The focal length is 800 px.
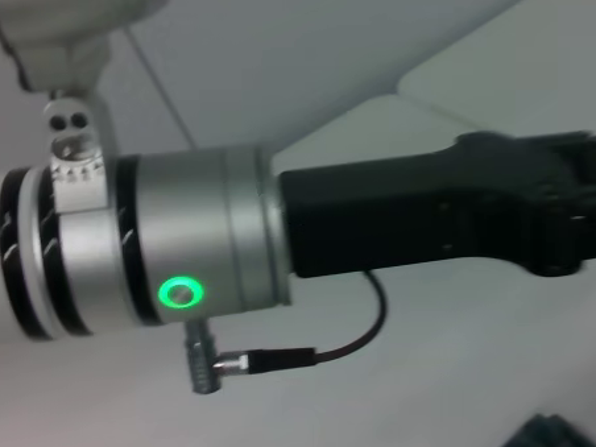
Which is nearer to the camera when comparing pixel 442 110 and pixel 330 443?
pixel 330 443

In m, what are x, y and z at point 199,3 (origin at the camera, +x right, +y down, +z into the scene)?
(-0.083, -0.187, 0.682)

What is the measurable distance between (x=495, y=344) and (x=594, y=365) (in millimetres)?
58

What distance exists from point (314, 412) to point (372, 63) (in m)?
0.407

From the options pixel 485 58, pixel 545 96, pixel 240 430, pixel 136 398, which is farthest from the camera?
pixel 485 58

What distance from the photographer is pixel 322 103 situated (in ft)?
2.531

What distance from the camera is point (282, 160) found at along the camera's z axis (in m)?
0.727

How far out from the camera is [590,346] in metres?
0.432

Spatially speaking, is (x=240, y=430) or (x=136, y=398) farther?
(x=136, y=398)

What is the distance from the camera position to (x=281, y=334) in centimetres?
53.9

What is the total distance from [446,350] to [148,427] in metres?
0.195

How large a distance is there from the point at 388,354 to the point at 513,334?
76mm

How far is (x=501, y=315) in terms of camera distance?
1.555ft

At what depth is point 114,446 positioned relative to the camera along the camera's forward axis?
1.696 ft

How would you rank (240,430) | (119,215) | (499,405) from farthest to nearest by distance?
(240,430), (499,405), (119,215)

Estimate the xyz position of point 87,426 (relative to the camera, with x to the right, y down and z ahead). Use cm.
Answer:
(-13.6, 13.2, 54.2)

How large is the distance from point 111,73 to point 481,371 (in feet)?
1.337

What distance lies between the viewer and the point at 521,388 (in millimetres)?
427

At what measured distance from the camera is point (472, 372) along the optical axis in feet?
1.474

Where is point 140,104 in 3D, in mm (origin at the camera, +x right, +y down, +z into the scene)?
(-136, -103, 703)

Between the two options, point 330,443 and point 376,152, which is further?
point 376,152

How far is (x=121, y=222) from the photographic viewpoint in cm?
26.8

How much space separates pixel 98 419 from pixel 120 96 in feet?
0.923
